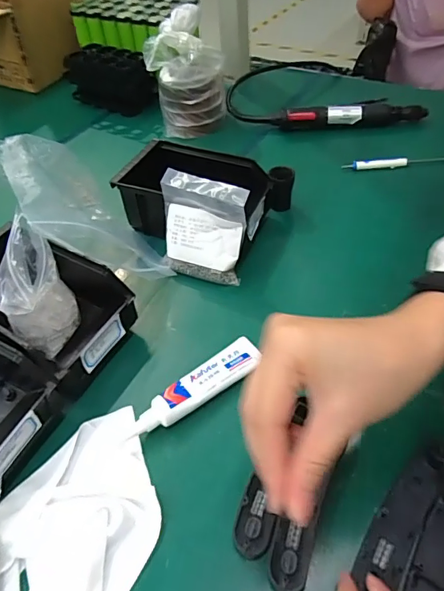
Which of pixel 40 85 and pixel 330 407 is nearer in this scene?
pixel 330 407

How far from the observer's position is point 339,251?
540mm

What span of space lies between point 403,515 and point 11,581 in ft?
0.899

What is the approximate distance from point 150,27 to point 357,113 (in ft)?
1.268

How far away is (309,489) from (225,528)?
12.5 centimetres

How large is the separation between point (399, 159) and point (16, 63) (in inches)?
29.17

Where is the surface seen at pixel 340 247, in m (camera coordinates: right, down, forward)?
(0.144, -0.064, 0.544)

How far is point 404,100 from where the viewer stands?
0.723 meters

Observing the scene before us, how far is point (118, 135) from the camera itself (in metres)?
0.730

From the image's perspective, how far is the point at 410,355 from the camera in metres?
0.261

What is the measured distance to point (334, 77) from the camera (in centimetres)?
81.6

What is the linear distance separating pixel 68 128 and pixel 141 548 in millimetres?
689

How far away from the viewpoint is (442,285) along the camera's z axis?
29.3 cm

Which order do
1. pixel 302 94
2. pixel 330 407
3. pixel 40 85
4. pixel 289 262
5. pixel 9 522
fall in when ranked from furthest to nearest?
pixel 40 85, pixel 302 94, pixel 289 262, pixel 9 522, pixel 330 407

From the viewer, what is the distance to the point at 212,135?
27.68 inches

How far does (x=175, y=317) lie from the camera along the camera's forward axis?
1.560 feet

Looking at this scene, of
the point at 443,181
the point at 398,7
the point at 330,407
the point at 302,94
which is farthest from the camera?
the point at 398,7

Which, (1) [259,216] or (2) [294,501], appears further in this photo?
(1) [259,216]

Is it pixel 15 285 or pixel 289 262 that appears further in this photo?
pixel 289 262

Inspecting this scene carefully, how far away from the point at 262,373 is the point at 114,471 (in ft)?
0.605

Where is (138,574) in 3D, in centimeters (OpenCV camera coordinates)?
(-5.7, 18.3, 33.0)

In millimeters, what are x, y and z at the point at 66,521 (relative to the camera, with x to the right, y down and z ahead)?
(-114, 161, 350)

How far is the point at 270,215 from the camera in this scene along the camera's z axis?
0.570 m
